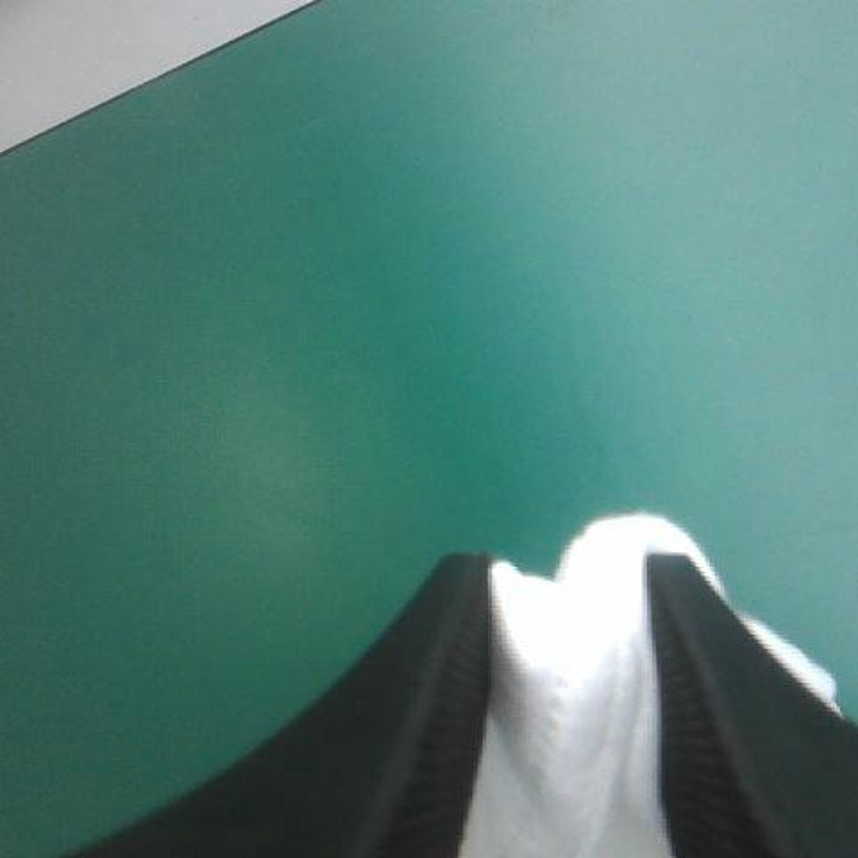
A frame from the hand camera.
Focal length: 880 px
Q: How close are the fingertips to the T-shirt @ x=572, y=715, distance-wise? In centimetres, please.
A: 1.2cm
